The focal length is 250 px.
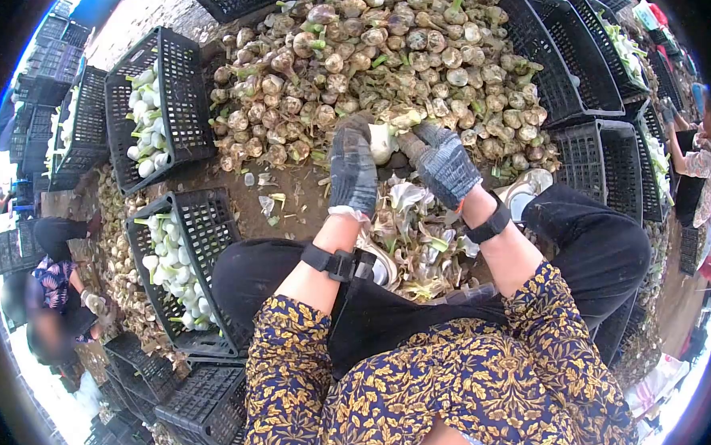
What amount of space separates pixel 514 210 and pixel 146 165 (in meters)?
1.05

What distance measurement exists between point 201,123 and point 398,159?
2.186 ft

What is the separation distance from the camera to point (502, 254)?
250 mm

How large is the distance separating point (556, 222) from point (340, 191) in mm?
418

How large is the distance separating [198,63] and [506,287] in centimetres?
101.3

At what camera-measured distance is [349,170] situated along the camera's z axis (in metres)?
0.26

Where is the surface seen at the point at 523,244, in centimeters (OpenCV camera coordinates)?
(19.7, 2.5, 23.8)

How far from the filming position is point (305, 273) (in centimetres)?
27.4

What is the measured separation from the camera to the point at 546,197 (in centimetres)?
42.4

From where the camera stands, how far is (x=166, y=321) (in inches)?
22.46

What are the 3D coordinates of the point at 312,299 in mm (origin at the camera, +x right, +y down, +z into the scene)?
(-50, 88, 270)

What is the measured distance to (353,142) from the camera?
0.824 feet

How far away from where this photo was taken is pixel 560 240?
346 mm

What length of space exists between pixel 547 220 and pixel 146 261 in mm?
1049

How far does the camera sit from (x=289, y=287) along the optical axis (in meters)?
0.27

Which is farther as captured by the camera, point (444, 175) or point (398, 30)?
point (398, 30)

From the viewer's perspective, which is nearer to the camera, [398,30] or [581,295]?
[581,295]

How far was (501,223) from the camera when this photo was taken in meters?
0.24

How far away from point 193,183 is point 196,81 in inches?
13.64

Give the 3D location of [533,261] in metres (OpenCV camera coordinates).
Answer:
(0.210, 0.045, 0.231)
